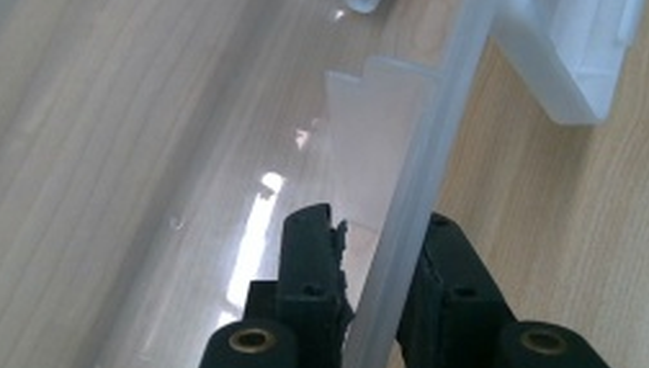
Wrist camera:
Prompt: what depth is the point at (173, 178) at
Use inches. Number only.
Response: 8

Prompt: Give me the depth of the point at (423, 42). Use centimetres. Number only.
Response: 21

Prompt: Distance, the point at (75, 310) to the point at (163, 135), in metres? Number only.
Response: 0.07

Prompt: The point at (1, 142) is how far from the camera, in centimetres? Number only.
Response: 20

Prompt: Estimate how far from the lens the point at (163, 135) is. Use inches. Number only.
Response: 8

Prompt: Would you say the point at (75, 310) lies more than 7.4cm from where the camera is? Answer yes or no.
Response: Yes.

